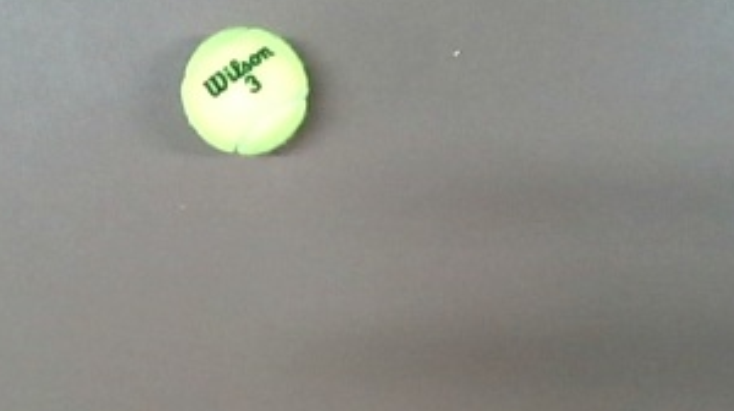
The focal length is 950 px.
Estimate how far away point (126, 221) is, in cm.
57.0
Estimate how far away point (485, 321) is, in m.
0.581
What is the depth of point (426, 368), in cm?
58.8
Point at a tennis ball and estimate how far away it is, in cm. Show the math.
Position in the image: (245, 77)
Edges: (244, 28), (244, 155)
Size in pixels = 155 - 28 = 127 px
Physical size ~ 6.6 cm
Depth = focal length * physical size / size in pixels = 950 * 6.6 / 127 = 49.4 cm
